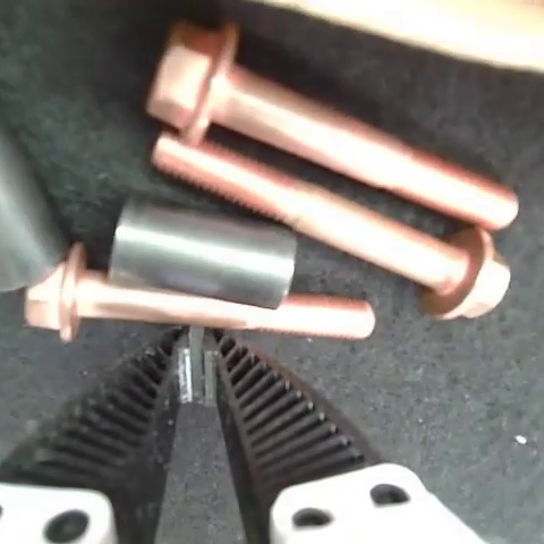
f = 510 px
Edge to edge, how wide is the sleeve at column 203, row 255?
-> 18 millimeters
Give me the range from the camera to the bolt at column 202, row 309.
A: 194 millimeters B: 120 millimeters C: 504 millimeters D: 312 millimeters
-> B
